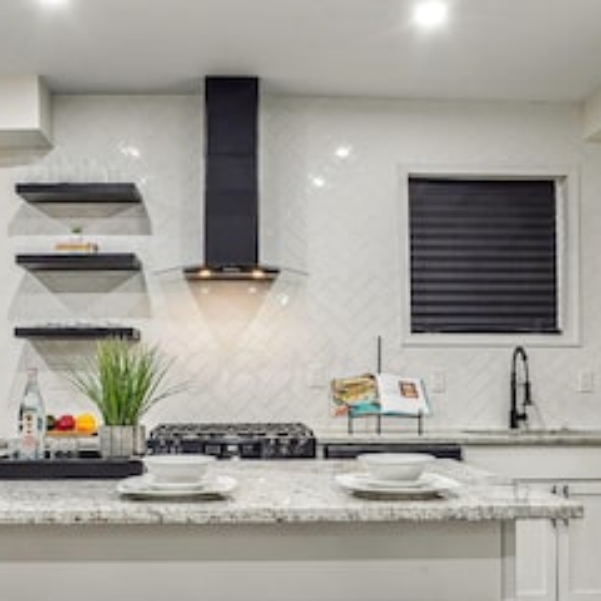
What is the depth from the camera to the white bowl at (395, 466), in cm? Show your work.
Edges: (357, 463), (432, 463)
Real size parallel to the image plane ≈ 16.1 cm
Size in the image = 432 - 357 = 75 px
Focal length ≈ 940 px
Depth = focal length * real size / size in the image = 940 * 16.1 / 75 = 201.8 cm
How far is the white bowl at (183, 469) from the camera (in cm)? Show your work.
Edges: (143, 469), (213, 469)
Real size parallel to the image plane ≈ 14.9 cm
Size in the image = 213 - 143 = 70 px
Depth = focal length * real size / size in the image = 940 * 14.9 / 70 = 200.1 cm
